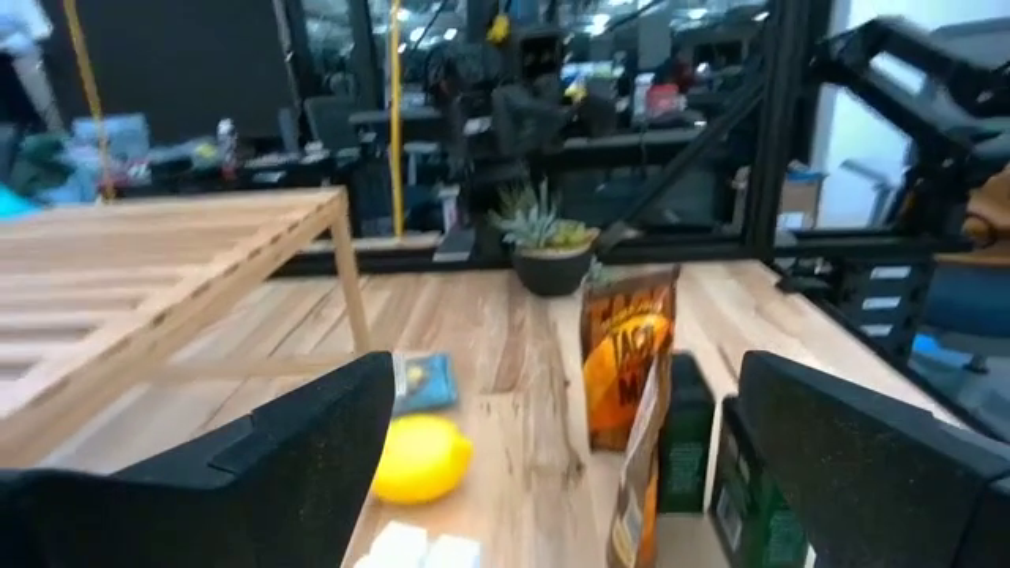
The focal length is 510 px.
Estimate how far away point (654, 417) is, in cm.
25.3
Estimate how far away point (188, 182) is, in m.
2.04
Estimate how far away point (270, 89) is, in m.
2.62
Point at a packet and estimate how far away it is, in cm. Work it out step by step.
Position in the image: (628, 305)
Edges: (619, 450), (630, 277)
Size in pixels = sqrt((630 - 619)^2 + (450 - 277)^2) = 173 px
Physical size ≈ 12.9 cm
Depth = focal length * physical size / size in pixels = 510 * 12.9 / 173 = 38.0 cm
